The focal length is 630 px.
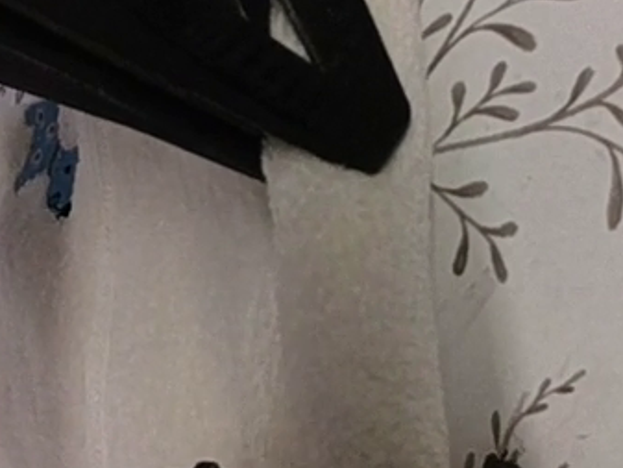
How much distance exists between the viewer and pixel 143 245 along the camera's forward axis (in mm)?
148

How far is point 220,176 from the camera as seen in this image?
0.454ft

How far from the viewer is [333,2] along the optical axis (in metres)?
0.088

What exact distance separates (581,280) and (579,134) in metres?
0.026

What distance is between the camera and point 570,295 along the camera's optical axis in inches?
3.87

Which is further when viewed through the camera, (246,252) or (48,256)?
(48,256)

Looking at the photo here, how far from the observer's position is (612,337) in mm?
93

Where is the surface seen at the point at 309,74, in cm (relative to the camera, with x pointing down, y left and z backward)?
(-2.2, 0.0, -8.5)

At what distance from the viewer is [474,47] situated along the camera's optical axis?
0.390ft

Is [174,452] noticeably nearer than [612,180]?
No

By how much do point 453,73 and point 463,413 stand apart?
65mm

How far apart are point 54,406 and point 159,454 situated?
1.74 inches

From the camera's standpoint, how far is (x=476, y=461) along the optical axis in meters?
0.102

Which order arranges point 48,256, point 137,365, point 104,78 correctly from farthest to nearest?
point 48,256, point 137,365, point 104,78

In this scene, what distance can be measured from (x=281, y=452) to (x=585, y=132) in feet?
0.243

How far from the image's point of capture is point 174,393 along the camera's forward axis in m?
0.135

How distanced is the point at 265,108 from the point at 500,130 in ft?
0.163

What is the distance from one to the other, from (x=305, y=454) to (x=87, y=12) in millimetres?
69

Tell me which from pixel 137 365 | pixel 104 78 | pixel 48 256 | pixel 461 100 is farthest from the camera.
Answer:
pixel 48 256

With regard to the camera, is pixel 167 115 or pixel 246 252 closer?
pixel 167 115

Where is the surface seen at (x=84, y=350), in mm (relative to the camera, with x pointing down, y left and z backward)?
(31, 59, -154)

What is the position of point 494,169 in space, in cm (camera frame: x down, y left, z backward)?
(-1.2, -3.3, -11.1)

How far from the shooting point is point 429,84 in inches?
4.85
